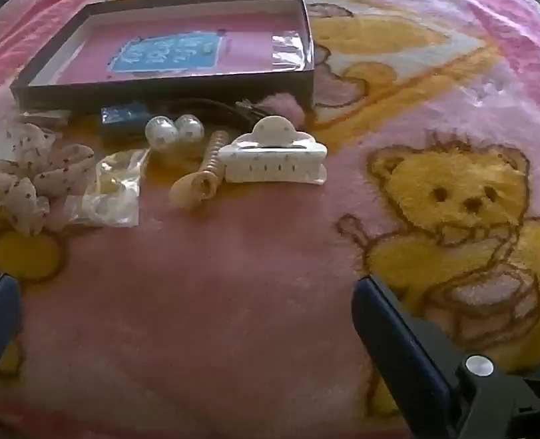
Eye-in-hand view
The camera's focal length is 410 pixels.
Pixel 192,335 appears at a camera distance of 23.5 cm.
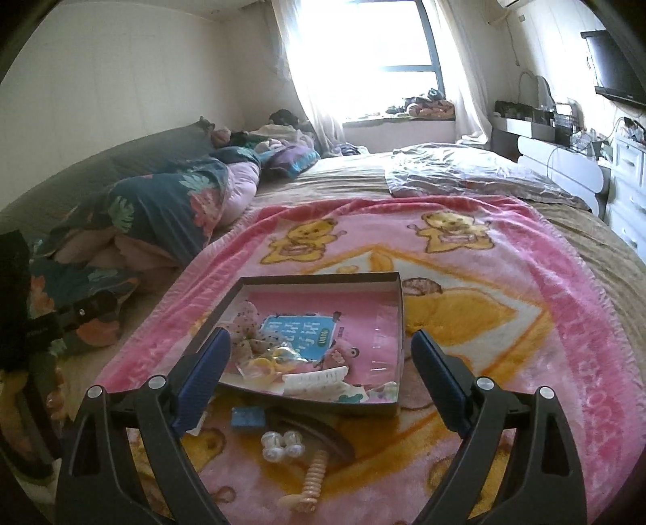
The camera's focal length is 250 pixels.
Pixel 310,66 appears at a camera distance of 213.9 cm.
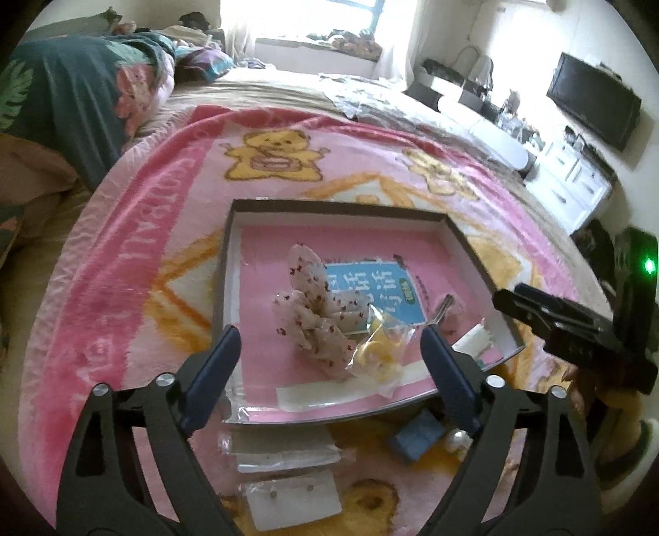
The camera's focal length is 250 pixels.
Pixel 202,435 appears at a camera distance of 14.0 cm.
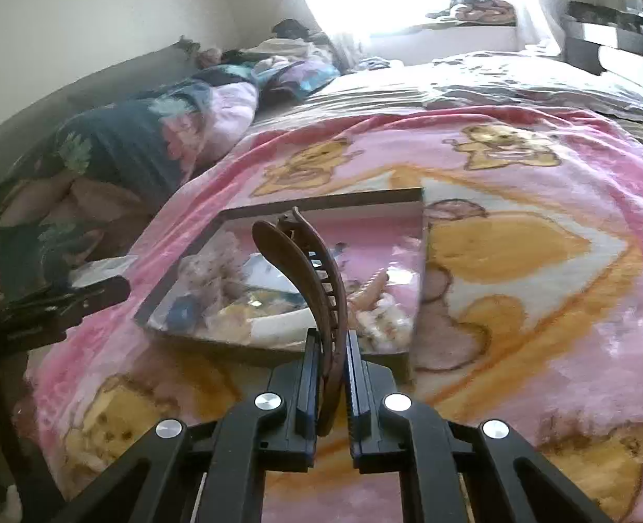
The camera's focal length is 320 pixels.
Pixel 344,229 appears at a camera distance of 39.9 cm.
